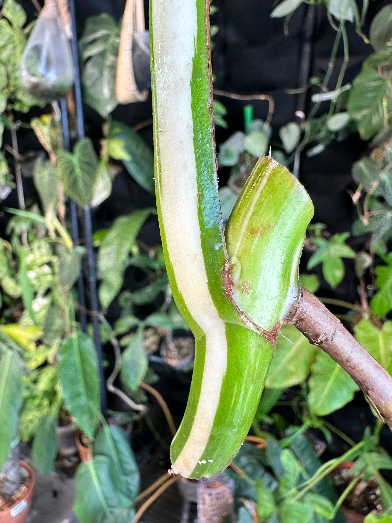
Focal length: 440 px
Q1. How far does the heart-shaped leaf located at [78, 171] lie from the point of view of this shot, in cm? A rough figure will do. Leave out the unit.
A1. 63

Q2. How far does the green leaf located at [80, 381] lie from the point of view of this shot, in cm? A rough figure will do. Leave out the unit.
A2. 65

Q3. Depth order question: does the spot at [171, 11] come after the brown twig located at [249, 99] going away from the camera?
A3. no

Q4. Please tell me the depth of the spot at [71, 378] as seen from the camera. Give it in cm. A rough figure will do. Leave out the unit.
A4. 65

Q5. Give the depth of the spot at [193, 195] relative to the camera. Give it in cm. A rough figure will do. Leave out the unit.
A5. 21

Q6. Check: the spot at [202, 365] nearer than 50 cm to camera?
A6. yes

